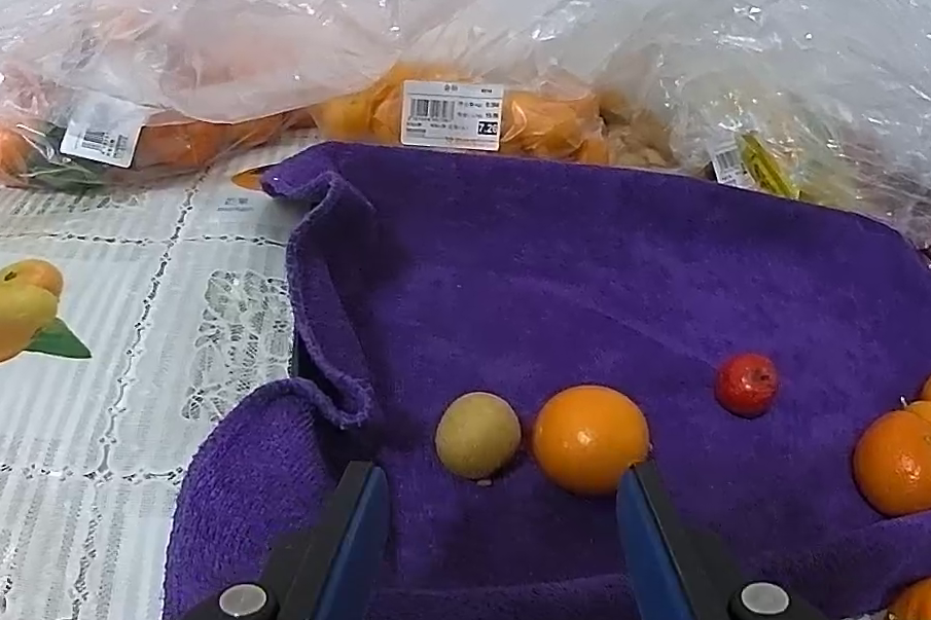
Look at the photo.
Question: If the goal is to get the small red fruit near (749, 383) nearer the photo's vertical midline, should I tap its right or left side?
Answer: right

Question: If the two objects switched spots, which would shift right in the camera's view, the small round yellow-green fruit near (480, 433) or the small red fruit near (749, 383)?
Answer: the small round yellow-green fruit

